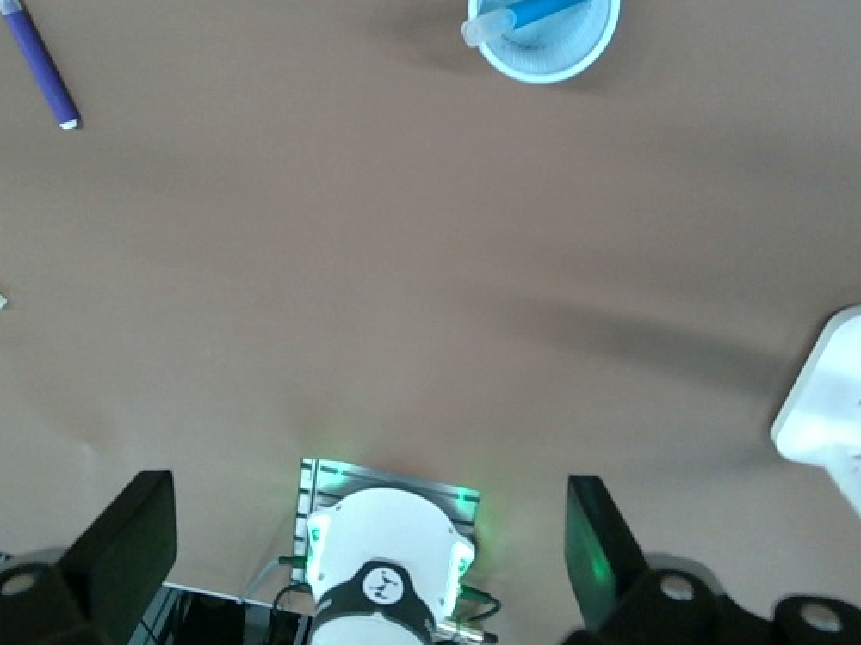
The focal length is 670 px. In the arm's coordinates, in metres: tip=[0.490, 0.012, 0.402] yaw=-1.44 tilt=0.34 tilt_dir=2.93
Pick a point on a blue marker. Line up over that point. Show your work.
Blue marker: pixel (495, 23)
Spot straight below the gripper: (459, 109)
Gap right in the image ≈ 0.025 m
Gap up in the image ≈ 0.077 m
Image right, in the arm's axes = (cos(yaw), sin(yaw)) = (cos(-1.44), sin(-1.44)) = (0.130, -0.991)
Image up, in the arm's axes = (-sin(yaw), cos(yaw)) = (0.991, 0.130)
Move = gap right × image right + gap up × image up = 0.025 × (0.130, -0.991) + 0.077 × (0.991, 0.130) = (0.080, -0.015) m
New position = tip + move = (0.490, 0.012) + (0.080, -0.015) = (0.570, -0.003) m
Length of the move = √(0.080² + (-0.015)²) = 0.081 m
Lined up before the move (within 0.02 m)? 0.081 ≥ 0.02, so no
